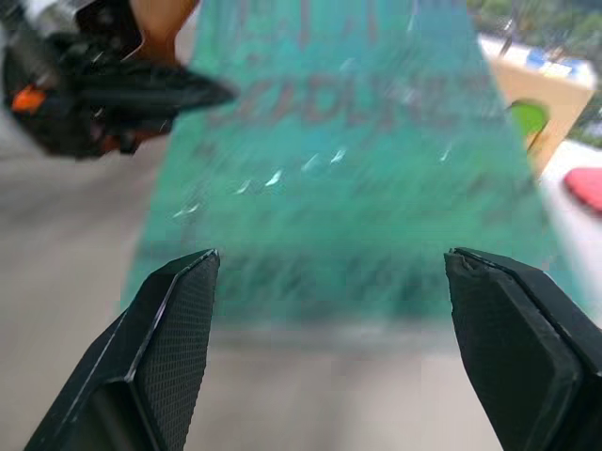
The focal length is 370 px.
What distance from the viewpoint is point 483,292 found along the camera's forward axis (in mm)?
80

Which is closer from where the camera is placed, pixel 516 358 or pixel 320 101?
pixel 516 358

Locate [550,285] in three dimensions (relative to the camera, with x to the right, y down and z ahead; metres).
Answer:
(0.049, 0.011, 0.070)

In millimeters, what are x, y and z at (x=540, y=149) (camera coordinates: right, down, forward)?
(278, -88, 417)

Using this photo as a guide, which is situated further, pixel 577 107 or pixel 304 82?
pixel 577 107

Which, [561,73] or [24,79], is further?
[561,73]

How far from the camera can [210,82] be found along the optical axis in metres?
0.18

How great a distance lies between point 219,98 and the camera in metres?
0.18

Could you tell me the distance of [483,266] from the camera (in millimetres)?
82

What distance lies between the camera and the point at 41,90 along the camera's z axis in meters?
0.18

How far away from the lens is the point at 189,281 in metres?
0.08

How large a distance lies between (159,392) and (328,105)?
14.8 cm

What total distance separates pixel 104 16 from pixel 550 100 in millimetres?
419

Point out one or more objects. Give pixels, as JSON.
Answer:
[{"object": "cover", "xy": [376, 168]}]

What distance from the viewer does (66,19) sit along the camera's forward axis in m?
0.20

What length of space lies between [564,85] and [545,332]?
423 mm

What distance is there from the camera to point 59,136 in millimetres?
185

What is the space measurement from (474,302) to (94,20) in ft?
0.81
